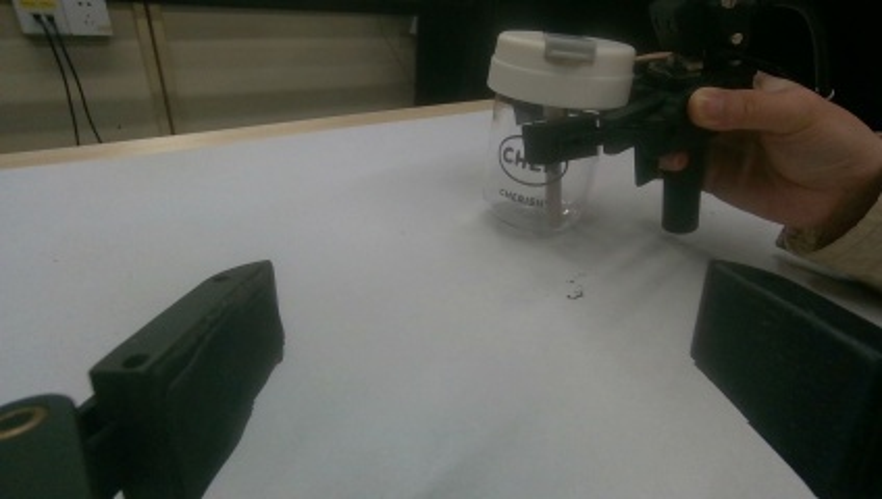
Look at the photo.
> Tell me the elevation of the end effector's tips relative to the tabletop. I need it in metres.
Around 0.080 meters.
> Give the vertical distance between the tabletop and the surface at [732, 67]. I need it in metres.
Around 0.118 meters.
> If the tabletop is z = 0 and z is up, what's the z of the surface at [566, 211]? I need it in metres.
Around 0.023 meters.
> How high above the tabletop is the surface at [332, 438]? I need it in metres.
Around 0.000 meters.
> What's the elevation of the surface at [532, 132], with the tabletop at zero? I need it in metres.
Around 0.077 meters.
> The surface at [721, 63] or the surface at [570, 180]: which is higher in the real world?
The surface at [721, 63].
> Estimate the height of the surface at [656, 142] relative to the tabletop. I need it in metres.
Around 0.080 meters.
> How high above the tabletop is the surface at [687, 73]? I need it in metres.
Around 0.112 meters.
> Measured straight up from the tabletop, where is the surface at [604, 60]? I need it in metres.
Around 0.115 meters.
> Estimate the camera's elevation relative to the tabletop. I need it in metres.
Around 0.144 meters.
